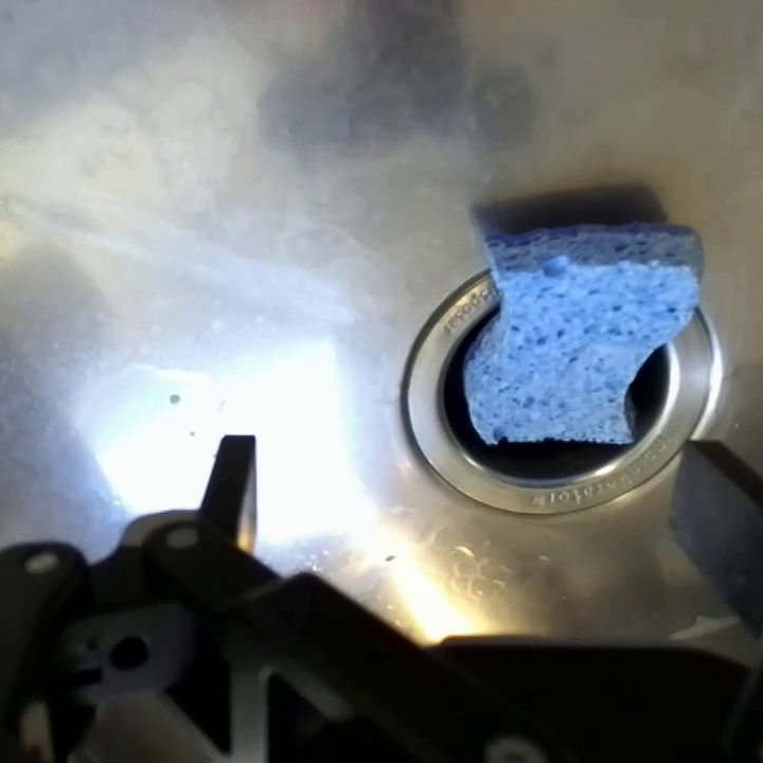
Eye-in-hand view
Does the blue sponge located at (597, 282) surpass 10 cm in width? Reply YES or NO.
NO.

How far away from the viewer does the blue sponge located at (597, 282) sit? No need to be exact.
That's 25 cm.

